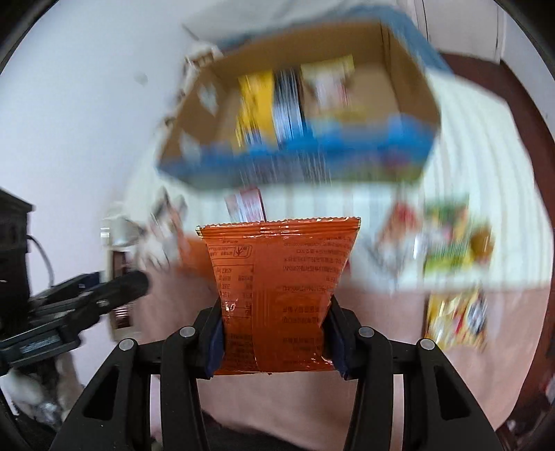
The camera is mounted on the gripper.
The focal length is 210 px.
The estimated distance from the pink mat at pixel (410,325) to the box at pixel (409,104) is eleven inches.
Comparing the pink mat at pixel (410,325) with the spot at pixel (262,377), the object at greater depth is the spot at pixel (262,377).
The z-distance from the camera to the box at pixel (409,104) is eight inches.
The estimated depth of the spot at pixel (339,401) from the camera is eight inches.
The depth at the orange snack bag at pixel (278,291) is three inches.
